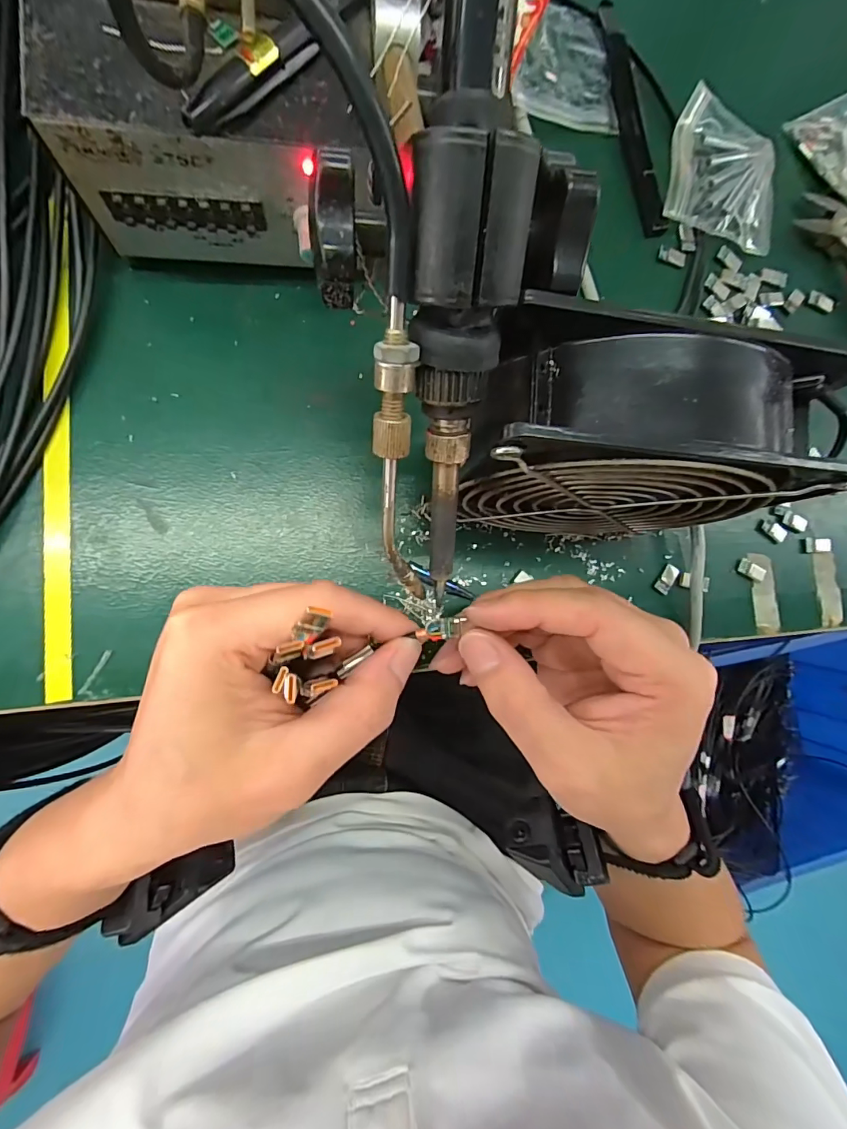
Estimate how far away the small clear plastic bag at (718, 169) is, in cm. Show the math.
Endpoints: (705, 83), (688, 227)
Real span ≈ 8.3 cm
Span in the image = √((705 − 688)² + (227 − 83)²) = 145 px
Focal length ≈ 460 px
Distance from the camera = focal length × real span / span in the image = 460 × 8.3 / 145 = 26.3 cm
